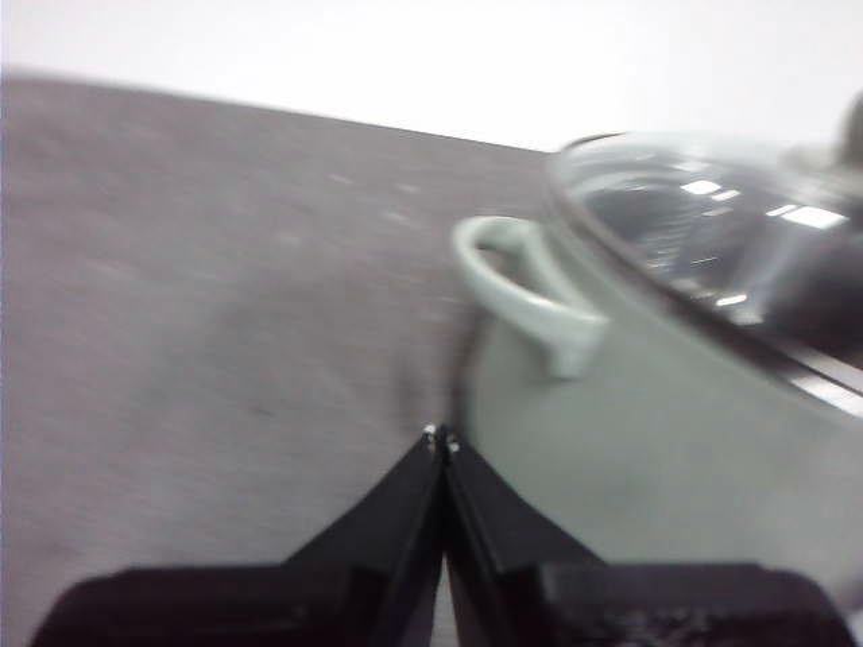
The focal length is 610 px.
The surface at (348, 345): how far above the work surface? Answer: Approx. 0.0 centimeters.
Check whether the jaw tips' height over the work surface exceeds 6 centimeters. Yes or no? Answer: Yes.
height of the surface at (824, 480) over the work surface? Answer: Approx. 11.6 centimeters.
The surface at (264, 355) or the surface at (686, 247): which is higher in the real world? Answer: The surface at (686, 247).
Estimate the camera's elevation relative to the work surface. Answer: Approx. 20.5 centimeters.
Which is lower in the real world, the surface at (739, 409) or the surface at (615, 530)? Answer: The surface at (615, 530).
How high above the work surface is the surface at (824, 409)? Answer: Approx. 13.4 centimeters.
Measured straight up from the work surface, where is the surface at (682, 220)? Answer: Approx. 11.0 centimeters.
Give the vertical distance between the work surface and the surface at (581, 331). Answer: Approx. 11.6 centimeters.
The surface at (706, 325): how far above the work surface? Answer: Approx. 13.6 centimeters.
